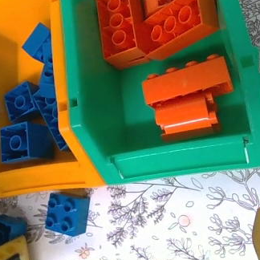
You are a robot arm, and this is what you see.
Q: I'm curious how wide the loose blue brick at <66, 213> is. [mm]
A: Around 36 mm across.
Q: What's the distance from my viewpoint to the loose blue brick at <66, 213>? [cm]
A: Approximately 26.6 cm.
